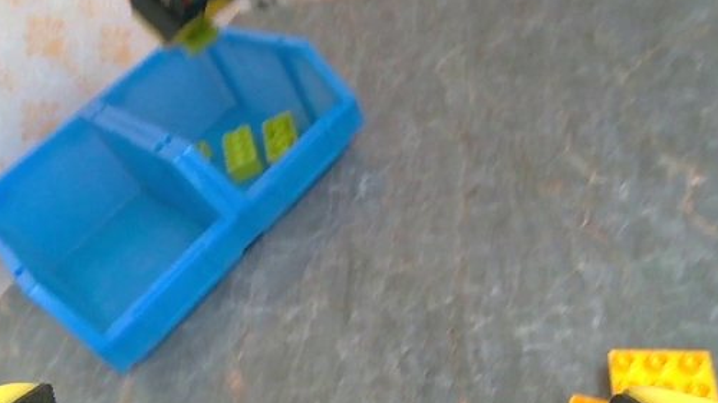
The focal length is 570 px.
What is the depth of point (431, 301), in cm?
40.5
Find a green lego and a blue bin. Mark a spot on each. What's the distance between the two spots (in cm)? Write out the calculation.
Green lego: at (279, 131), depth ≈ 57.4 cm
Blue bin: at (117, 224), depth ≈ 61.1 cm
Offset across the image ≈ 20.3 cm
Depth offset = 61.1 - 57.4 = 3.7 cm
Distance = √(offset across the image² + depth offset²) = √(20.3² + 3.7²) = 20.6 cm
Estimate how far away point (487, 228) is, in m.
0.430
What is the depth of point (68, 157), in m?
0.578
